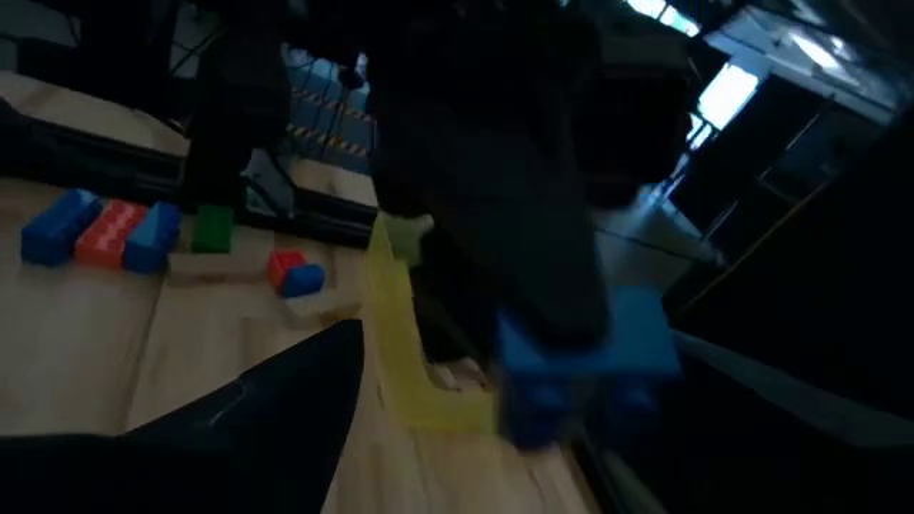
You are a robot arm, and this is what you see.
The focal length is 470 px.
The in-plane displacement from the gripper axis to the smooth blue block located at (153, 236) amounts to 0.269 metres to the left and 0.063 metres down.
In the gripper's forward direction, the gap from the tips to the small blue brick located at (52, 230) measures 0.234 metres.
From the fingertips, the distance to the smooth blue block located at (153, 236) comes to 0.388 metres.
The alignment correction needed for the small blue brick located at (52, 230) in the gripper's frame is 0.318 metres to the left and 0.046 metres down.
